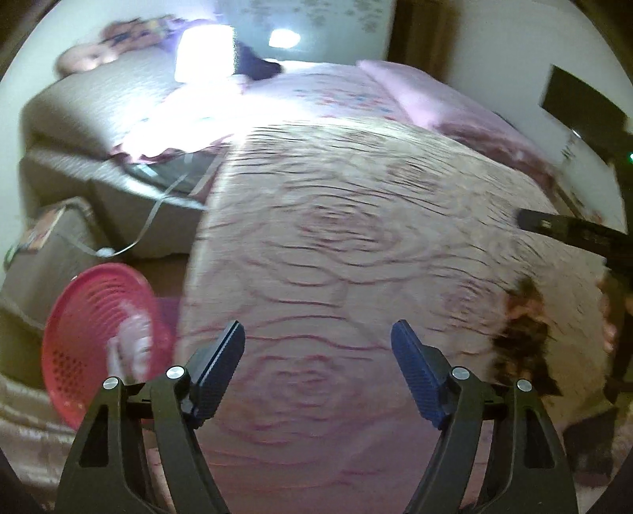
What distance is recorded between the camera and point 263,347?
0.134 m

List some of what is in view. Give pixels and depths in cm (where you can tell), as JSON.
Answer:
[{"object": "dark brown crumpled wrapper", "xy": [522, 340]}, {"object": "red perforated basket", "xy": [98, 336]}, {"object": "grey box", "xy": [51, 245]}, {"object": "rose-patterned blanket", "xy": [336, 257], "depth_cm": 17.8}]

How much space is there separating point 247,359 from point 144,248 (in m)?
0.896

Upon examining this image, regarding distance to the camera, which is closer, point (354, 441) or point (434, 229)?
point (354, 441)

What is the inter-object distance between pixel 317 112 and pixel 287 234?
0.745m

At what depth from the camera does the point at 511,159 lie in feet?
2.075

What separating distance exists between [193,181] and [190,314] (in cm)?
65.5

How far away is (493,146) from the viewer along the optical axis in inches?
24.53

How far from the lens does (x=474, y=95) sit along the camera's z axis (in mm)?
2006

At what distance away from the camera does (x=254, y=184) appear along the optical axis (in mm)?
219

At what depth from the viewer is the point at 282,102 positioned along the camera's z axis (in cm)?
79.2

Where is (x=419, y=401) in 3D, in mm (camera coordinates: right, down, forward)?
(38, 51, 74)

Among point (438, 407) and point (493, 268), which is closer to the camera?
point (438, 407)

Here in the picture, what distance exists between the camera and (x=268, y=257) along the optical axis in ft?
0.563

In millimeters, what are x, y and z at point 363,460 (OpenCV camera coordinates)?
(26, 107, 100)

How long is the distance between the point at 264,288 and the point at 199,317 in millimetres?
47

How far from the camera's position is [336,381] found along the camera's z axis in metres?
0.127

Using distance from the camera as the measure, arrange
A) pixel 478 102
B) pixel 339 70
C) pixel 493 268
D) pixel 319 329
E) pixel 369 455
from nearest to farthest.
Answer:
pixel 369 455
pixel 319 329
pixel 493 268
pixel 339 70
pixel 478 102
